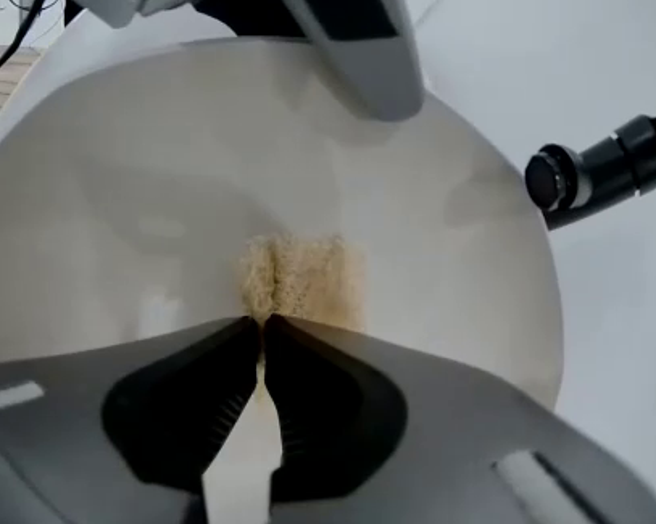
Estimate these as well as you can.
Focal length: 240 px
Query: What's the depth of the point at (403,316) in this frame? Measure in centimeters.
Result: Its depth is about 16.8 centimeters.
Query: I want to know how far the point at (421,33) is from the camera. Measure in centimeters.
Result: 25.5 centimeters or so.
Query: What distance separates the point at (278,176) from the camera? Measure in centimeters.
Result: The point at (278,176) sits about 11.3 centimeters away.
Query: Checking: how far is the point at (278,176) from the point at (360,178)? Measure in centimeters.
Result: ~4.6 centimeters
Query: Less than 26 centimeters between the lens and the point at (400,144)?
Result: Yes.
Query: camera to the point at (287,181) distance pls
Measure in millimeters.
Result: Looks like 116 millimeters.
